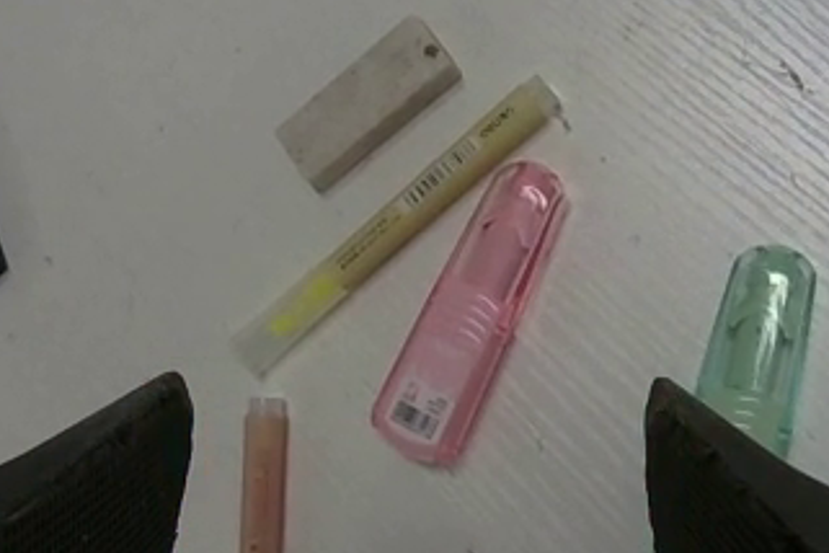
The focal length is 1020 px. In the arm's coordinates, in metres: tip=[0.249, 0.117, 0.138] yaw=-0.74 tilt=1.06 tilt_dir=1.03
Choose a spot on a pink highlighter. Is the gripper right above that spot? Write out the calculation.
Pink highlighter: pixel (448, 363)
Spot straight below the gripper: (594, 416)
Gap right in the image ≈ -0.038 m
Gap up in the image ≈ 0.014 m
Image right, in the arm's axes = (cos(yaw), sin(yaw)) = (cos(-0.74), sin(-0.74)) = (0.738, -0.674)
Image up, in the arm's axes = (-sin(yaw), cos(yaw)) = (0.674, 0.738)
Move = gap right × image right + gap up × image up = -0.038 × (0.738, -0.674) + 0.014 × (0.674, 0.738) = (-0.019, 0.036) m
Goal = tip + move = (0.249, 0.117) + (-0.019, 0.036) = (0.230, 0.153) m
Length of the move = √((-0.019)² + 0.036²) = 0.041 m
Lined up (within 0.02 m)? 0.041 ≥ 0.02, so no
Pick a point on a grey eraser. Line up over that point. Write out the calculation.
Grey eraser: pixel (409, 68)
Spot straight below the gripper: (594, 416)
Gap right in the image ≈ -0.049 m
Gap up in the image ≈ 0.097 m
Image right, in the arm's axes = (cos(yaw), sin(yaw)) = (cos(-0.74), sin(-0.74)) = (0.738, -0.674)
Image up, in the arm's axes = (-sin(yaw), cos(yaw)) = (0.674, 0.738)
Move = gap right × image right + gap up × image up = -0.049 × (0.738, -0.674) + 0.097 × (0.674, 0.738) = (0.029, 0.105) m
Goal = tip + move = (0.249, 0.117) + (0.029, 0.105) = (0.278, 0.222) m
Length of the move = √(0.029² + 0.105²) = 0.109 m
Lined up before moving (within 0.02 m)? 0.109 ≥ 0.02, so no
